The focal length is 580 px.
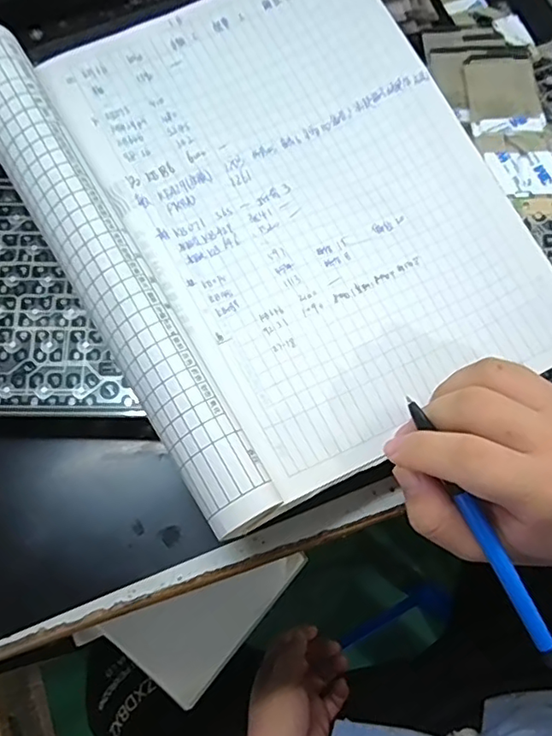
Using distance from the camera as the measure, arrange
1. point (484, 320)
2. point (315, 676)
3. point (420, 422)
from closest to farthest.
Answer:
point (420, 422)
point (484, 320)
point (315, 676)

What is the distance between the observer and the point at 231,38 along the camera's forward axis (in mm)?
370

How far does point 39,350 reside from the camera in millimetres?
313

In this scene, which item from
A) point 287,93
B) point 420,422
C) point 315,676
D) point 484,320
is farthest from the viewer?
point 315,676

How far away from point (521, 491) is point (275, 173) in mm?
216

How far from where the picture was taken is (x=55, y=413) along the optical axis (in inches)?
11.77

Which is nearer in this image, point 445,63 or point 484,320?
point 484,320

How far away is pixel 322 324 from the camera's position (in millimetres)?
301

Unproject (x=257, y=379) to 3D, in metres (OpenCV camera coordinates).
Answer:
(-0.009, 0.007, 0.288)

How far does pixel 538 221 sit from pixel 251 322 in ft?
0.56

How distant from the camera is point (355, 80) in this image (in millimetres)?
353

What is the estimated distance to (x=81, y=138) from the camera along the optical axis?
1.117 ft

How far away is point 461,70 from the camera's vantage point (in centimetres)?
37.8

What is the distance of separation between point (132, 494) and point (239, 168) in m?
0.19

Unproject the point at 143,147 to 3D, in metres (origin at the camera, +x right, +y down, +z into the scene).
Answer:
(-0.073, -0.120, 0.341)

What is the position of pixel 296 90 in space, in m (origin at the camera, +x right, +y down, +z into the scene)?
(0.013, -0.158, 0.356)

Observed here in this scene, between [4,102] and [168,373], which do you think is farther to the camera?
[4,102]

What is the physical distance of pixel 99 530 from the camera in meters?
0.30

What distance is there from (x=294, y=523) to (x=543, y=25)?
39.6cm

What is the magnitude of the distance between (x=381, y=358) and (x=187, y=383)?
0.10 meters

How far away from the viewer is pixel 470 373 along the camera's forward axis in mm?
257

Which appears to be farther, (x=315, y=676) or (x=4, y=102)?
(x=315, y=676)

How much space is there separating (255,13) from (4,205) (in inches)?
7.33
